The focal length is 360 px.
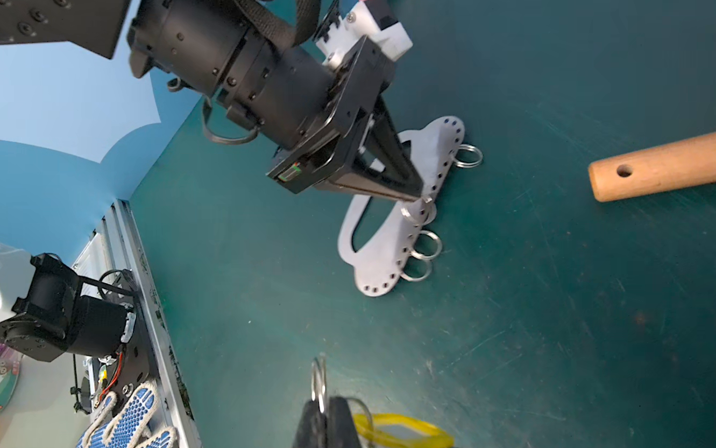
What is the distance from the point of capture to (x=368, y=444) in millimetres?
247

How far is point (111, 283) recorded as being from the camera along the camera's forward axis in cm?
51.7

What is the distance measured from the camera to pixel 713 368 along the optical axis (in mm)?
184

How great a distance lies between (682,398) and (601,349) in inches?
1.30

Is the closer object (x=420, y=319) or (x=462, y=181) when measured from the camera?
(x=420, y=319)

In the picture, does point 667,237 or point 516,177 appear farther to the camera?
point 516,177

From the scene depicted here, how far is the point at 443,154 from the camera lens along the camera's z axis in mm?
295

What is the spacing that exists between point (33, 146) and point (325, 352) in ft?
2.019

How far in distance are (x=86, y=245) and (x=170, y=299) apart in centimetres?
38.0

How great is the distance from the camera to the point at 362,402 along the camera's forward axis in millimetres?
259

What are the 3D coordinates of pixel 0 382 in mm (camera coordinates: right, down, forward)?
(-595, 246, 553)

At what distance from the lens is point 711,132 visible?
0.660 feet

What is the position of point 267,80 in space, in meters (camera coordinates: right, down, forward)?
(-0.052, -0.075, 0.195)

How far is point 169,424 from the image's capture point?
0.354 metres

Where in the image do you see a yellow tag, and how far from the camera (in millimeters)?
[401, 434], 239 millimeters

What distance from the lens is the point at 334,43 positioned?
0.246 m

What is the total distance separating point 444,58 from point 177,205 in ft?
1.340
